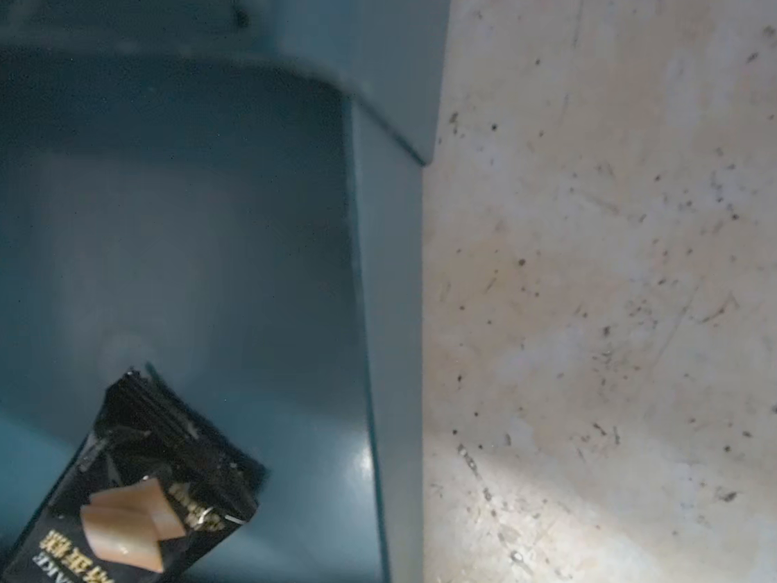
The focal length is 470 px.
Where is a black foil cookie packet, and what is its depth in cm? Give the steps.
Pixel: (150, 497)
Edge pixels: (61, 476), (198, 558)
Size in pixels = sqrt((198 - 61)**2 + (558 - 476)**2) = 160 px
True size ~ 4.5 cm
Depth = focal length * true size / size in pixels = 470 * 4.5 / 160 = 13.2 cm
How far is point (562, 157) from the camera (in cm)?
10.7
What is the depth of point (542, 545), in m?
0.13
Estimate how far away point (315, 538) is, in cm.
13.9
